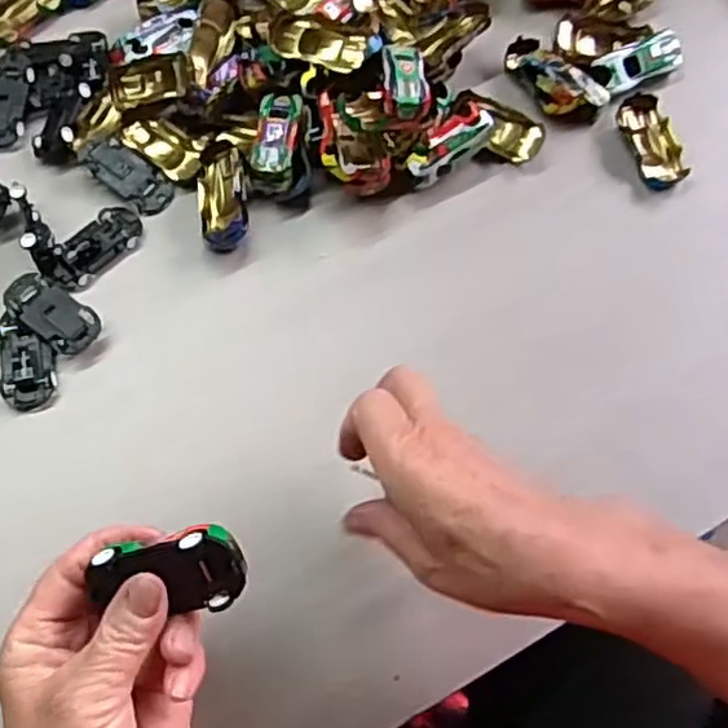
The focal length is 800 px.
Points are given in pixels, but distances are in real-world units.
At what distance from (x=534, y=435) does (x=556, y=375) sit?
0.136ft

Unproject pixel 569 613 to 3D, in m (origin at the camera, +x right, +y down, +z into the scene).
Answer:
(0.077, 0.094, 0.311)

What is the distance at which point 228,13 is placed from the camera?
0.531 m

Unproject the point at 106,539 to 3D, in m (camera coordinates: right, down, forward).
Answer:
(-0.105, 0.072, 0.317)

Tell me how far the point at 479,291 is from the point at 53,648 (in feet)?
1.036

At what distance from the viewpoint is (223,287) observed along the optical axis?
1.580 ft

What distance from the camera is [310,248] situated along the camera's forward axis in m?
0.494

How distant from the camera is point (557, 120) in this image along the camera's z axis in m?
0.541

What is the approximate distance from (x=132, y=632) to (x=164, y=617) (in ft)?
0.043

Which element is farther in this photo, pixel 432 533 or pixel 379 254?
pixel 379 254

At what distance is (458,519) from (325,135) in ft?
0.888

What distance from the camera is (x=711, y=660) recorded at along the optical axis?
31.1 cm

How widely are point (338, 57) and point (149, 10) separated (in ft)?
0.503

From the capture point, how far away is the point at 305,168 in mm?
500

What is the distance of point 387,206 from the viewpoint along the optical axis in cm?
51.5

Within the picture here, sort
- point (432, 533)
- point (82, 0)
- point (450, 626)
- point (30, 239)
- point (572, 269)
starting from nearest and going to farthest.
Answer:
point (432, 533)
point (450, 626)
point (30, 239)
point (572, 269)
point (82, 0)

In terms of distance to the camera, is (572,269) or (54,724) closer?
(54,724)

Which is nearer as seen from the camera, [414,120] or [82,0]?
[414,120]

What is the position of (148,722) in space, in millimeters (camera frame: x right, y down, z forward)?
(-84, 139, 303)

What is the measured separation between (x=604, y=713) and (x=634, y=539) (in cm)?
24.7

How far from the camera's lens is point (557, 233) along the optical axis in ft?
1.675

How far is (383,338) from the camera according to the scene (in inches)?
19.08

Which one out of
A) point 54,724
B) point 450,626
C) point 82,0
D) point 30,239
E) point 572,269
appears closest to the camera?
point 54,724
